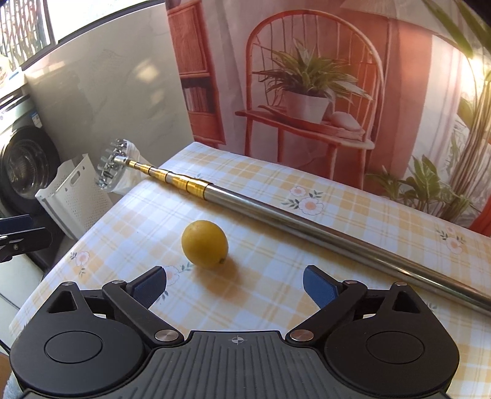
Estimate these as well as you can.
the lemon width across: 6.0 cm.
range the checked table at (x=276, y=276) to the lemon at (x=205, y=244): 9.4 cm.
